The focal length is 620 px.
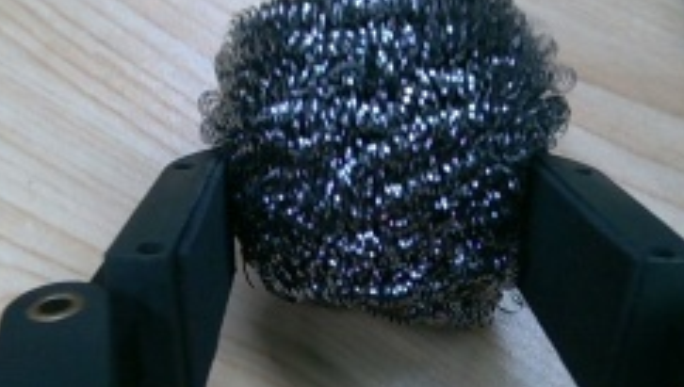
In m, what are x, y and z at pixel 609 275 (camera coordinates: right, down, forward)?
(0.031, 0.009, 0.071)

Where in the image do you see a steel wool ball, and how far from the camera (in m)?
(385, 122), 0.084 m

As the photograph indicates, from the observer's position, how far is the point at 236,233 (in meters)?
0.097

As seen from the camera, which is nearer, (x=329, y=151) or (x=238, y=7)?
(x=329, y=151)

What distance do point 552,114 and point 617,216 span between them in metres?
0.023

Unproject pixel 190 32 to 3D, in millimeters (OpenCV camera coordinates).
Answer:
(-37, -39, 148)

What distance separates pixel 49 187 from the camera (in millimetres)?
128

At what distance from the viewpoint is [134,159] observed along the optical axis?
132 millimetres

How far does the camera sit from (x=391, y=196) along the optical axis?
0.278ft

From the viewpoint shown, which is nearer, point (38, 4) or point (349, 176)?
point (349, 176)

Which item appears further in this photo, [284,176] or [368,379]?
[368,379]

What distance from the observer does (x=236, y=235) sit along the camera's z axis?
0.098 m

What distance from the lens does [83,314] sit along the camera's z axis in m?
0.062

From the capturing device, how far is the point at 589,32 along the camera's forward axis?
15.1 cm

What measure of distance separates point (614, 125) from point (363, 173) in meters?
0.081

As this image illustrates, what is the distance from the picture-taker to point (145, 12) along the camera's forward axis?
0.151 metres

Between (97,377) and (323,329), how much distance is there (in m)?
0.065

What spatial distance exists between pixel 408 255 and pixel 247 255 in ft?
0.084
